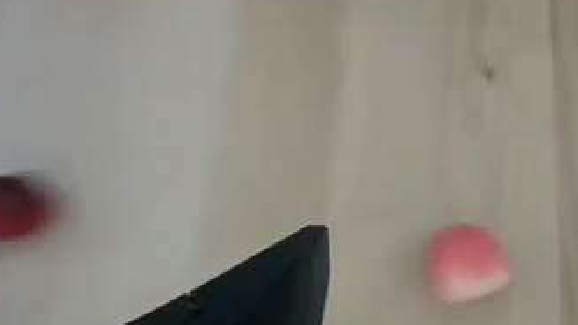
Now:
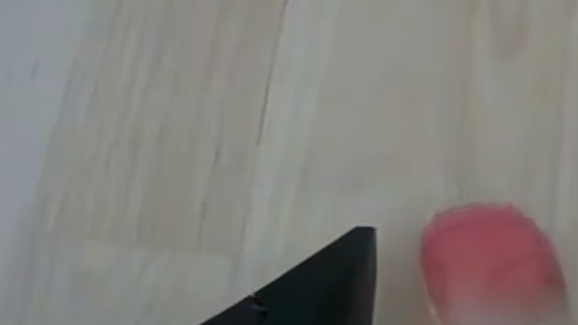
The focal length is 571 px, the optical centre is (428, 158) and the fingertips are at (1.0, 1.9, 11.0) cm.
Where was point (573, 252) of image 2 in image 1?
[513, 249]
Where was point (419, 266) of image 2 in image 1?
[424, 262]
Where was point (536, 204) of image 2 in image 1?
[492, 222]
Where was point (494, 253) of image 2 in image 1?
[468, 252]
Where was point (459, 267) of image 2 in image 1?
[448, 261]
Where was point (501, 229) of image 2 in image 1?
[472, 237]
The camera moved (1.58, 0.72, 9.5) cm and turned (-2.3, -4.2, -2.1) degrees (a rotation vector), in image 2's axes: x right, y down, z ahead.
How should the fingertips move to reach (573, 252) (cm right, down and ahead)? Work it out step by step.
In image 1: (513, 249)
Lens distortion: small
With the camera's turn undone = (513, 249) rotated by (2.3, 4.2, 2.1) degrees = (553, 231)
Parallax in y = 231 - 252 = -21 px
Pixels from centre = 231 - 158 = 73 px
Depth = (focal length * move down - pixels from centre * move ahead) / parallax = (571 * 0.72 - 73 * 9.5) / (-21) = (411.12 - 693.5) / (-21) = -282.38 / (-21) = 13.4 cm
Right of the camera = (x - centre x) * depth / focal length = (573 - 428) * 13.4 / 571 = 3.4 cm
Down from the camera = (y - centre y) * depth / focal length = (252 - 158) * 13.4 / 571 = 2.2 cm
From the fingertips = (right, down, depth) - fingertips = (3.4, 2.2, 13.4) - (1.0, 1.9, 11.0) = (2.4, 0.3, 2.4) cm
Is that point where the fingertips would close? no
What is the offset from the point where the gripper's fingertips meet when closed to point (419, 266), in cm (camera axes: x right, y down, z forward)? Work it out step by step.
In image 1: (424, 262)
Lens distortion: small
With the camera's turn undone = (424, 262) rotated by (2.3, 4.2, 2.1) degrees = (462, 239)
Parallax in x = 462 - 419 = 43 px
Pixels from centre = 462 - 428 = 34 px
Depth = (focal length * move right - pixels from centre * move ahead) / parallax = (571 * 1.58 - 34 * 9.5) / 43 = (902.18 - 323) / 43 = 579.18 / 43 = 13.5 cm
Right of the camera = (x - centre x) * depth / focal length = (419 - 428) * 13.5 / 571 = -0.2 cm
Down from the camera = (y - centre y) * depth / focal length = (266 - 158) * 13.5 / 571 = 2.6 cm
From the fingertips = (right, down, depth) - fingertips = (-0.2, 2.6, 13.5) - (1.0, 1.9, 11.0) = (-1.2, 0.7, 2.5) cm
Is that point where the fingertips would close? no
